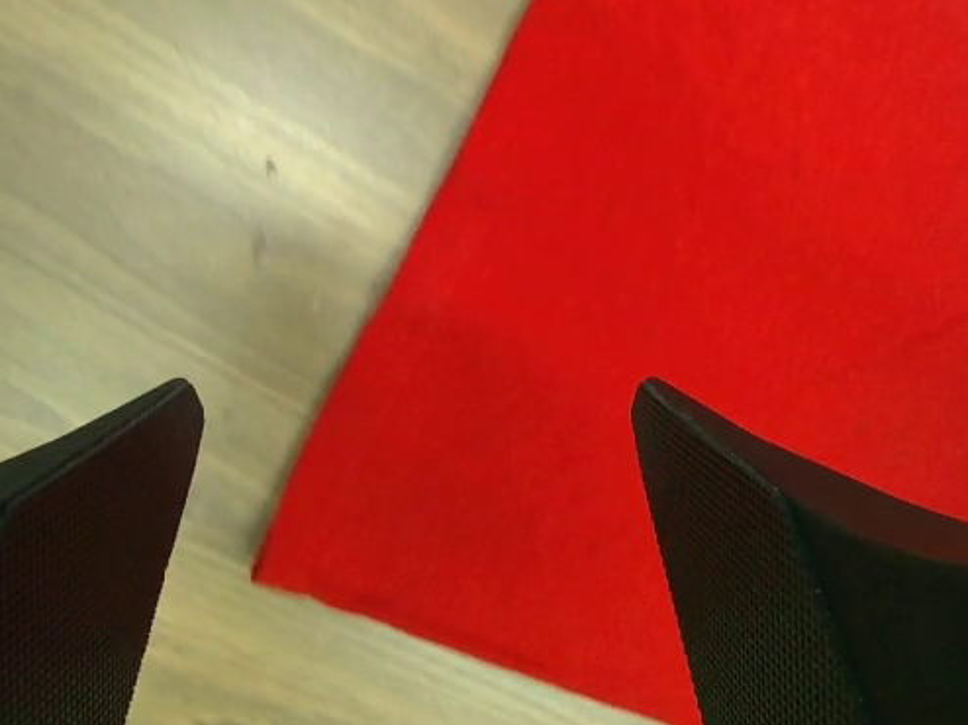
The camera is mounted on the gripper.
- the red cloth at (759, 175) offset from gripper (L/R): right by 12 cm
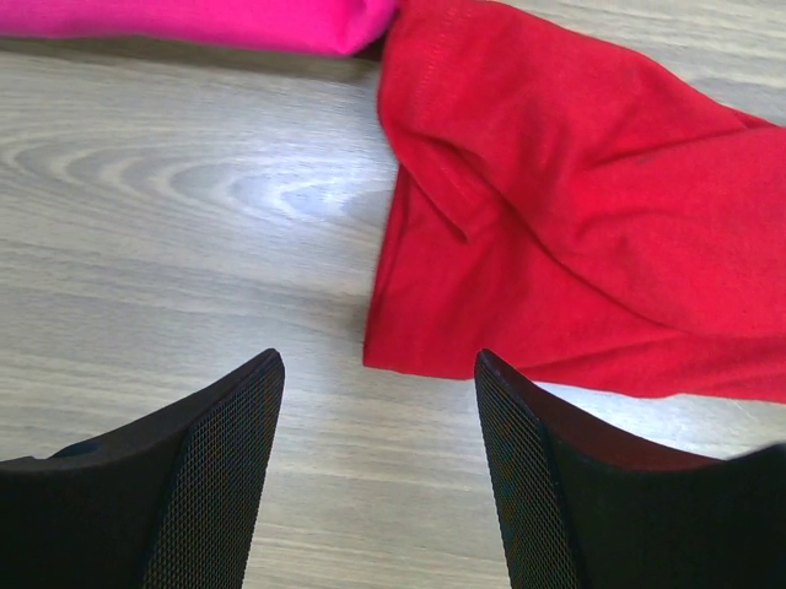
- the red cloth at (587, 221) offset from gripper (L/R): right by 9 cm
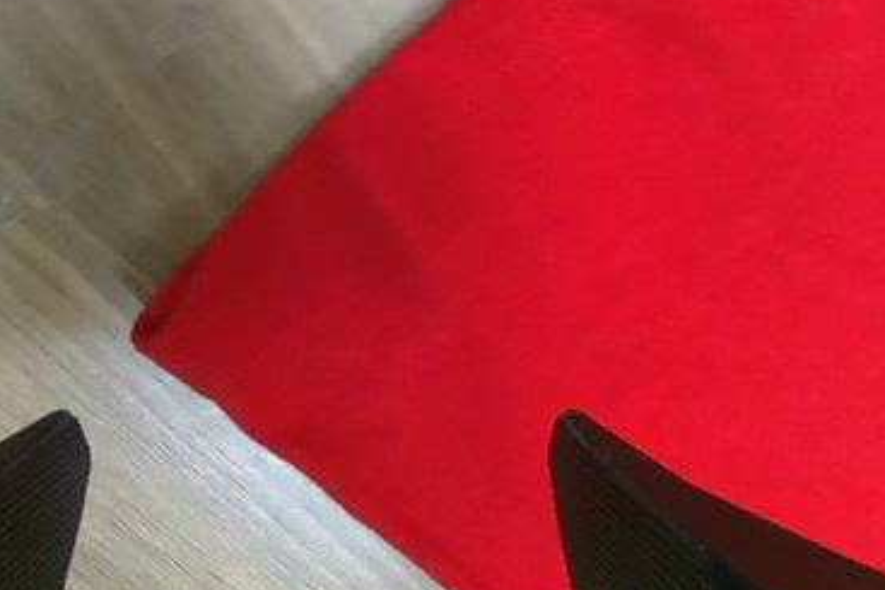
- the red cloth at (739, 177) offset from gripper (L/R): right by 8 cm
